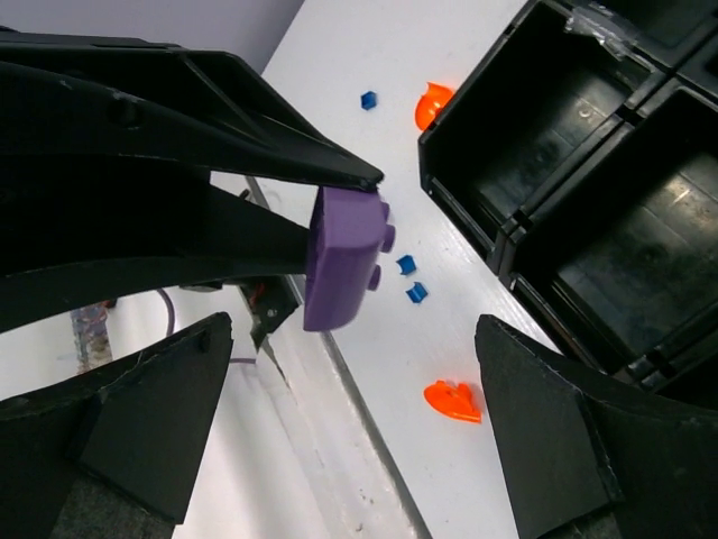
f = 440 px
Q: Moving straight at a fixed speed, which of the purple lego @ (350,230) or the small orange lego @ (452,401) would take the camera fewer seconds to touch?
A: the purple lego
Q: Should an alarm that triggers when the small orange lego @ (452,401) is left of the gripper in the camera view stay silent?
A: yes
